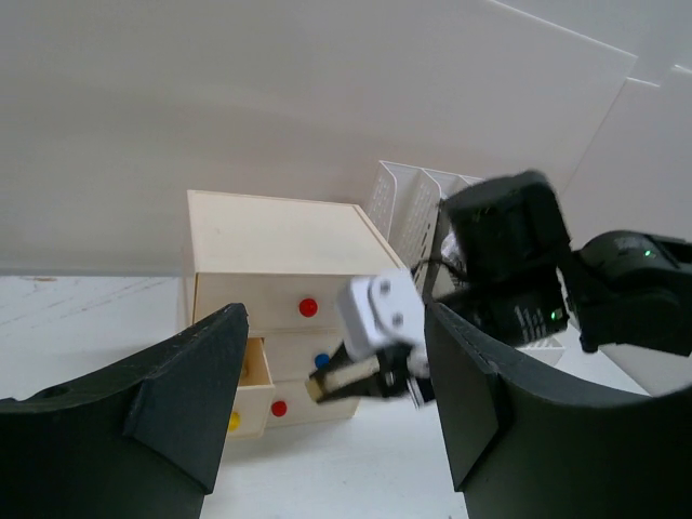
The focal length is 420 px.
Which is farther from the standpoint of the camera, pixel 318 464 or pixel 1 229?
pixel 1 229

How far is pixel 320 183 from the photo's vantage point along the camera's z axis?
2.512 ft

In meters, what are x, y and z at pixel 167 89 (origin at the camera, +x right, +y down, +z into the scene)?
(-0.259, -0.251, 0.596)

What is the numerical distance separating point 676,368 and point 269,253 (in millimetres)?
807

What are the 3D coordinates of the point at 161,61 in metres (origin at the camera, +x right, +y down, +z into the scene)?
(-0.257, -0.280, 0.574)

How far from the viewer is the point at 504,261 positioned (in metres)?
0.278

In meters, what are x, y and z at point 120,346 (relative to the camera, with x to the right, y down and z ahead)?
(-0.315, 0.112, 0.579)

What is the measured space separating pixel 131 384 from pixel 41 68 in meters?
0.640

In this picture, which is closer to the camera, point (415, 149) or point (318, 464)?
point (318, 464)

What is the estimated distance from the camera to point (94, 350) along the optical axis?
561 millimetres

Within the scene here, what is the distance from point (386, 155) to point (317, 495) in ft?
1.852

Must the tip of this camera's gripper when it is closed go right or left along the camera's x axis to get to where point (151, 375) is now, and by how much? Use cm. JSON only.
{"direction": "left", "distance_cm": 3.3}

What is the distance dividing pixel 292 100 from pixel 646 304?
56.9 centimetres

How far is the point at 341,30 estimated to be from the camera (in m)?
0.632

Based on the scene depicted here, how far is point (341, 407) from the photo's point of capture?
0.565 meters

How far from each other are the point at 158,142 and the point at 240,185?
0.142 metres

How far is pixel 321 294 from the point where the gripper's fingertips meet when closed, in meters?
0.288

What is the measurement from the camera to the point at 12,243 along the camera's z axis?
64.3 centimetres

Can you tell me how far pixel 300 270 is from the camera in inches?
16.37

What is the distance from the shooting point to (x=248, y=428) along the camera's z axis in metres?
0.416

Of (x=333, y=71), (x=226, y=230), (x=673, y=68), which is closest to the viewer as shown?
(x=226, y=230)

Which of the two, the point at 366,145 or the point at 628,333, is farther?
the point at 366,145

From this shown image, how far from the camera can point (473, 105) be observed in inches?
30.78

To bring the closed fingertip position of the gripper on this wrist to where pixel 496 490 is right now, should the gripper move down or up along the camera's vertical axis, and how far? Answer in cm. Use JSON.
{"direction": "down", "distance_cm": 2.5}

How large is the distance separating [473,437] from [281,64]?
650 millimetres

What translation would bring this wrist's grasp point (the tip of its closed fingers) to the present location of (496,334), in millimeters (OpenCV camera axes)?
(107, 31, 140)

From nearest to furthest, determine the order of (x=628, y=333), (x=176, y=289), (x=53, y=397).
1. (x=53, y=397)
2. (x=628, y=333)
3. (x=176, y=289)
